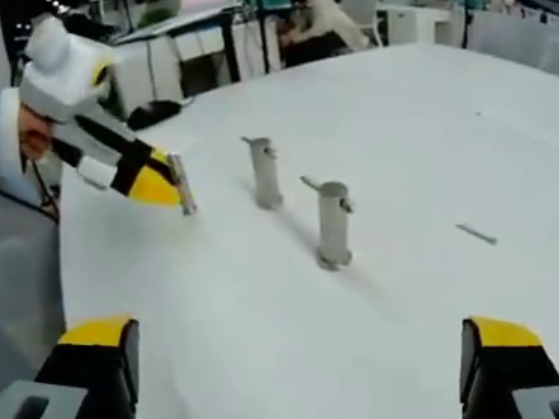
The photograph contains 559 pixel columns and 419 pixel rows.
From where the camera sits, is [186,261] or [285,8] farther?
[285,8]

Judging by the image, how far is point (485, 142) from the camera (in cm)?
35.1

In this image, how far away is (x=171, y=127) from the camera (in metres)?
0.515

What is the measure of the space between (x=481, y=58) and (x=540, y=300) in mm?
938

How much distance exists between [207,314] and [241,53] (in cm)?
213.6

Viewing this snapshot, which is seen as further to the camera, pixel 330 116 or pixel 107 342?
pixel 330 116

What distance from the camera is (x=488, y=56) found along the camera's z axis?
2.641ft

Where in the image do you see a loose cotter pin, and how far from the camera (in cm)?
(478, 234), 23.3 cm

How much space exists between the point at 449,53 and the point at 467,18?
327.4 centimetres

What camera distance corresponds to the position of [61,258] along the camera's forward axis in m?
0.272

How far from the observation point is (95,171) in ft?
0.761

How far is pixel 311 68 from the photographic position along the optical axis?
727 mm

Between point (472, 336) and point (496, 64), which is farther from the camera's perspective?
point (496, 64)

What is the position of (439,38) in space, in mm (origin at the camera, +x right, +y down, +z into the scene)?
(1926, -2029, 3088)

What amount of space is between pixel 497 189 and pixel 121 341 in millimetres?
339

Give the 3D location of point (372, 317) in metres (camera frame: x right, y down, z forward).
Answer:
(0.060, 0.072, 0.195)

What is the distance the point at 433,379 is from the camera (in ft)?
0.497

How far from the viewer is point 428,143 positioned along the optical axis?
365mm
